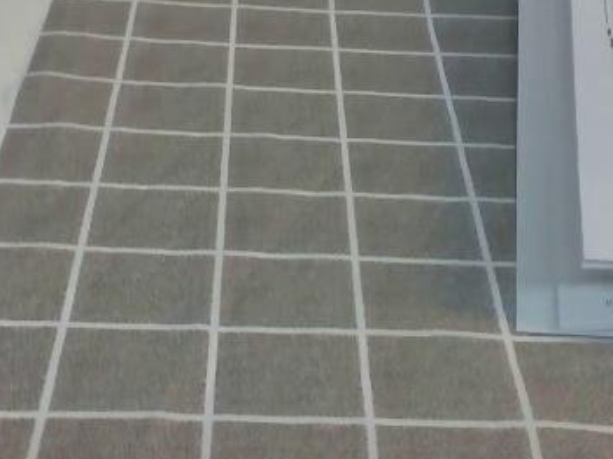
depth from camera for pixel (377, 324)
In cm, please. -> about 35.3 centimetres
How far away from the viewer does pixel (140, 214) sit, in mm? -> about 394 millimetres
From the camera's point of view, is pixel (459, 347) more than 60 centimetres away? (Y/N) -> N
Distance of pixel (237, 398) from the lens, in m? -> about 0.322 metres
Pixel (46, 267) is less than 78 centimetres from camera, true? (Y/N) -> Y
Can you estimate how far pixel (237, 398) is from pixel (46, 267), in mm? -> about 91 millimetres
